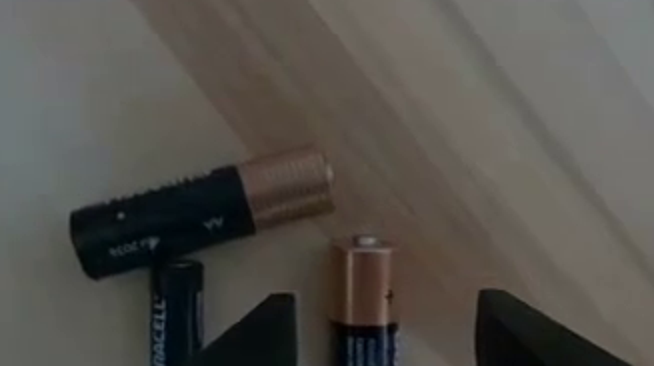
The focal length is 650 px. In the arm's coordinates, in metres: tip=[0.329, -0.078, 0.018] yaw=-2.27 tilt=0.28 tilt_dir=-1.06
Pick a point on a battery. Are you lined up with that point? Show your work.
Battery: pixel (361, 357)
Going straight down, the gripper lands at: (354, 294)
Offset right in the picture ~ 0.001 m
Offset up in the picture ~ -0.012 m
Picture right, in the arm's axes = (cos(yaw), sin(yaw)) = (cos(-2.27), sin(-2.27)) = (-0.644, -0.765)
Picture up, in the arm's axes = (-sin(yaw), cos(yaw)) = (0.765, -0.644)
Move = offset right * picture right + offset up * picture up = 0.001 * (-0.644, -0.765) + (-0.012) * (0.765, -0.644) = (-0.010, 0.007) m
New position = tip + move = (0.329, -0.078) + (-0.010, 0.007) = (0.319, -0.071) m
Length of the move = sqrt((-0.010)**2 + 0.007**2) = 0.012 m
Lined up (within 0.02 m)? 0.012 < 0.02, so yes
